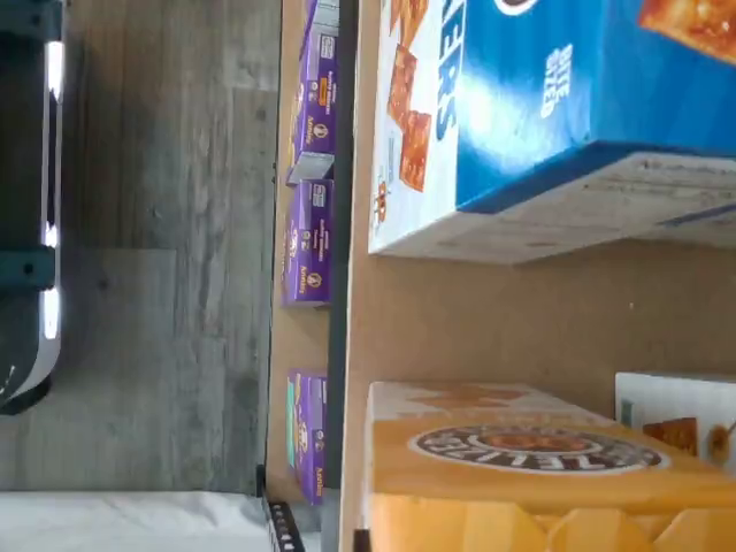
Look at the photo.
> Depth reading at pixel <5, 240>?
65.8 cm
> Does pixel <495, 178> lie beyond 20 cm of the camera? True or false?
false
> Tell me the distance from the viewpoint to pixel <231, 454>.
100.9 cm
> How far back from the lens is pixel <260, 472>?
100.6 cm
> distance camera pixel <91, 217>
98.5 cm
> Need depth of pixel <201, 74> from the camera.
103.0 cm
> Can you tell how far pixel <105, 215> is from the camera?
98.9 cm
